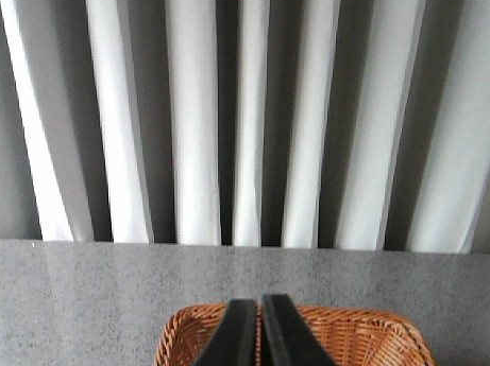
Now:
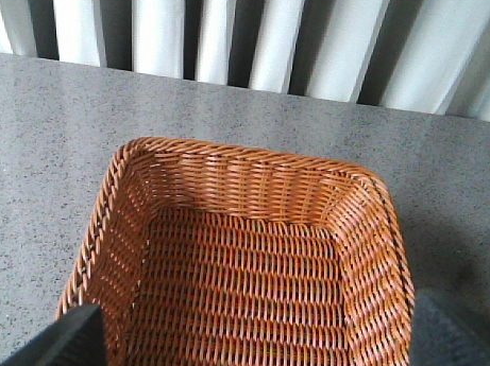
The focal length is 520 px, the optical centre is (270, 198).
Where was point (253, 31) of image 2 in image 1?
[280, 197]
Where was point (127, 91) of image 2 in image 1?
[172, 262]
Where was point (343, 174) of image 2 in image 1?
[377, 323]
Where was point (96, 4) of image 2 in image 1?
[145, 192]
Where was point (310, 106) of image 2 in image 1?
[340, 257]
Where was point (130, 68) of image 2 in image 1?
[174, 240]
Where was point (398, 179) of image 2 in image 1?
[433, 320]
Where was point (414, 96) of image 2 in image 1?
[436, 238]
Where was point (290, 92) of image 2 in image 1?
[320, 246]
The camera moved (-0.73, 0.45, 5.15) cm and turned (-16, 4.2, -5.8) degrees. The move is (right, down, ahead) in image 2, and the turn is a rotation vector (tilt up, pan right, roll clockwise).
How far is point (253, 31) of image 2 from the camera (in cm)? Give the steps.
Same point in image 1: (280, 197)
Lens distortion: small
Without the rotation = (280, 197) rotated by (16, -4.2, 5.8) degrees = (249, 47)
Disparity in y = 47 - 31 = 16 px
Pixels from centre = 47 - 198 = -151 px
Depth = (focal length · move down - pixels from centre · move ahead) / disparity = (520 · 0.45 - (-151) · 5.15) / 16 = (234 - (-777.65)) / 16 = 1011.65 / 16 = 63.2 cm
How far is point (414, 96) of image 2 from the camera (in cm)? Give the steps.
Same point in image 1: (436, 238)
Lens distortion: small
Without the rotation = (436, 238) rotated by (16, -4.2, 5.8) degrees = (399, 107)
Disparity in x = 399 - 414 = -15 px
Pixels from centre = 399 - 270 = 129 px
Depth = (focal length · move right - pixels from centre · move ahead) / disparity = (520 · (-0.73) - 129 · 5.15) / (-15) = (-379.6 - 664.35) / (-15) = -1043.95 / (-15) = 69.6 cm
